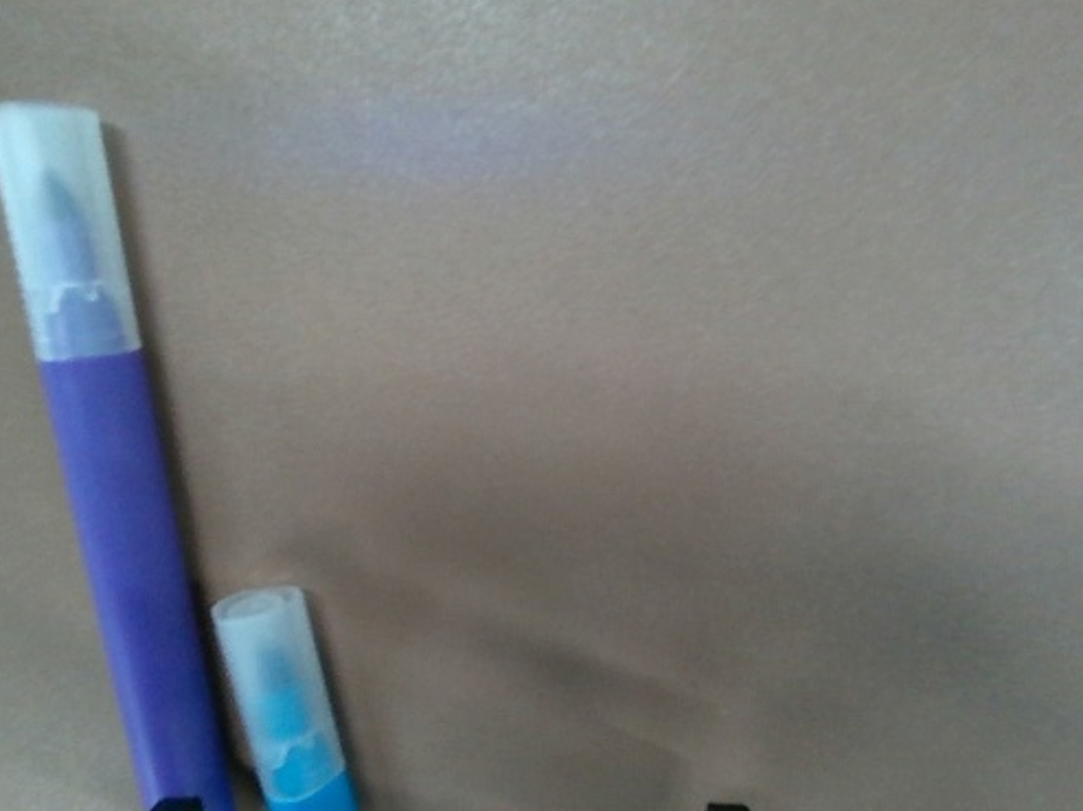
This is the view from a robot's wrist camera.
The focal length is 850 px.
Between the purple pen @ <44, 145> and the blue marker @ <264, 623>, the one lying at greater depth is the blue marker.
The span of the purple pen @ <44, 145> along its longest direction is 4 in.
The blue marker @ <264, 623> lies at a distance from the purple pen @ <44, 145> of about 3 in.
